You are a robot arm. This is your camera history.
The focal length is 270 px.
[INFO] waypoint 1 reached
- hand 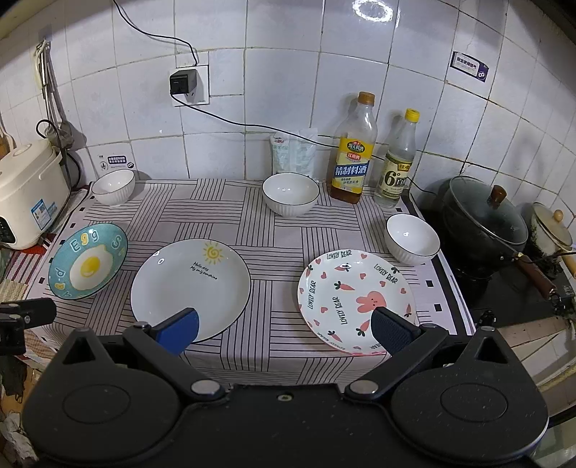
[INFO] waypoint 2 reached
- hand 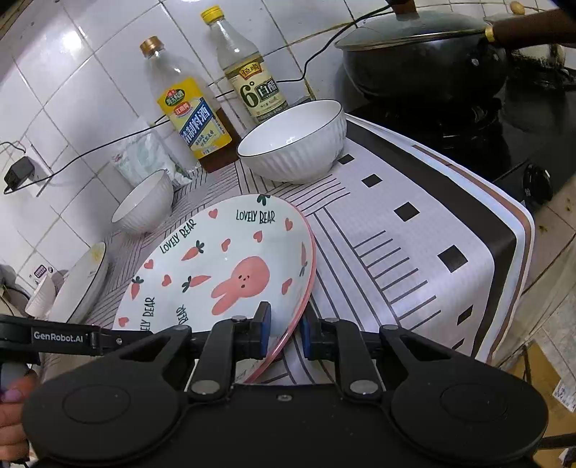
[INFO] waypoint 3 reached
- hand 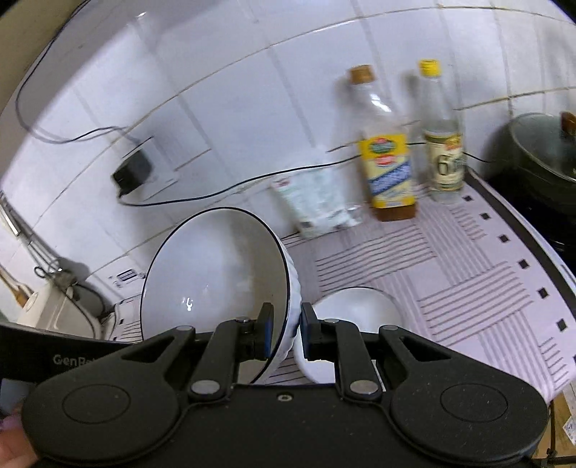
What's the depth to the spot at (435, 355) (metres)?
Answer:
0.071m
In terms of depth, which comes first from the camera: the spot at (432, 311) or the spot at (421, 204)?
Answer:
the spot at (432, 311)
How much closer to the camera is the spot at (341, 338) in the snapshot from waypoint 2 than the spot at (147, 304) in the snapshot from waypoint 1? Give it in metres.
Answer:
0.302m
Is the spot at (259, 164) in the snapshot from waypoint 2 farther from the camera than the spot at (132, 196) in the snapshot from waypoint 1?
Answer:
no
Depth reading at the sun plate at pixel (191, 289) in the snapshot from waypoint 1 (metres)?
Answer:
0.428m
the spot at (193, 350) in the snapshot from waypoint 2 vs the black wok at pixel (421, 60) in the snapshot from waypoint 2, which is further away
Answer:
the black wok at pixel (421, 60) in the snapshot from waypoint 2
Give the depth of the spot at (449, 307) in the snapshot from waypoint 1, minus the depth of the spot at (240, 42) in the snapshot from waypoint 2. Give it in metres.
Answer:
0.123m
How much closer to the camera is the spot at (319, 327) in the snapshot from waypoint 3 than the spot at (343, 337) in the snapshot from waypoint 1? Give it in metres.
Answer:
0.278m
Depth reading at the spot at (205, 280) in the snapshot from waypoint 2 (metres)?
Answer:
0.235m
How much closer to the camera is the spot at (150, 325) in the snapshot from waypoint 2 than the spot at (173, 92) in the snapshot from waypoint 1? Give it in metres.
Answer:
0.209m
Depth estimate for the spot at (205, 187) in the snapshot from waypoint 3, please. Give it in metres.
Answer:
0.458m
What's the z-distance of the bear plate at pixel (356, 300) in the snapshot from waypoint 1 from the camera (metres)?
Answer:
0.429m
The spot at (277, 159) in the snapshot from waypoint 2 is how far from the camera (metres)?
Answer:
0.232m
